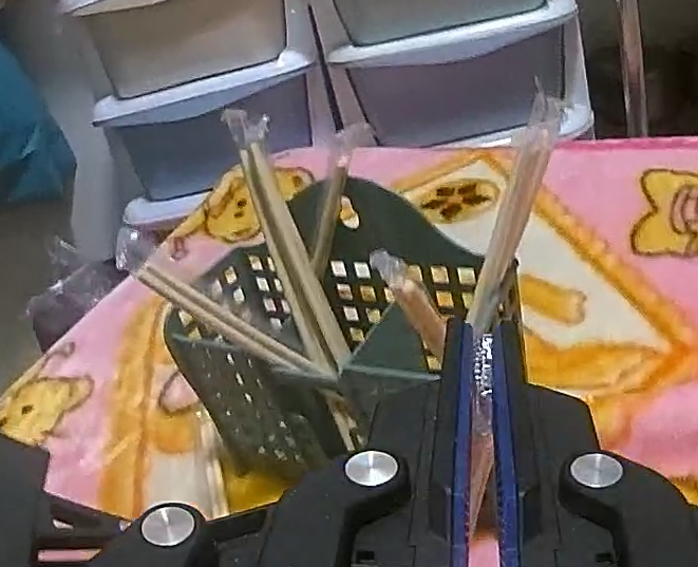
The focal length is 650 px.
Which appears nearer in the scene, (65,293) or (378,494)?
(378,494)

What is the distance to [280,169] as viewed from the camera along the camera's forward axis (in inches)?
31.43

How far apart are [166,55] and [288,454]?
668 millimetres

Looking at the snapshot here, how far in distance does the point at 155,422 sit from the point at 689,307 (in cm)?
38.6

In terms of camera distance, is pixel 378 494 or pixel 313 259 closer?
pixel 378 494

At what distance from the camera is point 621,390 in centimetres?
35.8

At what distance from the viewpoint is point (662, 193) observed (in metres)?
0.532

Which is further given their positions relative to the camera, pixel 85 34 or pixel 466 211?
pixel 85 34

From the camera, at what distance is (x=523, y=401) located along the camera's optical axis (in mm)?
100

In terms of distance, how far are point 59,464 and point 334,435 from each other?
0.241 m

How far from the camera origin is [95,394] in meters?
0.504

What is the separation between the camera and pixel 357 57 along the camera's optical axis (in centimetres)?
79.3

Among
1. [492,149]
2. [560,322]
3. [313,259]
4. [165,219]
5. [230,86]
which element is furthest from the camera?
[165,219]

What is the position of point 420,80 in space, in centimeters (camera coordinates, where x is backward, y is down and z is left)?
(-83.5, -27.0, -9.3)

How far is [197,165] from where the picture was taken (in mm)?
924

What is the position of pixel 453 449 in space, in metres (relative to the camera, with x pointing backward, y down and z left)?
(-0.092, 0.024, -0.014)

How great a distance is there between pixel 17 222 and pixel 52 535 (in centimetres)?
115.5

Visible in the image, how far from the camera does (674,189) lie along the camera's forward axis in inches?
21.06

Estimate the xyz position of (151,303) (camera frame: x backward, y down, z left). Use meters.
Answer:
(-0.610, 0.024, 0.192)

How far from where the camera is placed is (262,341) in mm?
309

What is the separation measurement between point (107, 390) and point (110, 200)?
0.865 meters

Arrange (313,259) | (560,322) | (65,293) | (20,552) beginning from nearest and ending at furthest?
(20,552) → (313,259) → (560,322) → (65,293)

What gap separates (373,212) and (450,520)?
9.86 inches
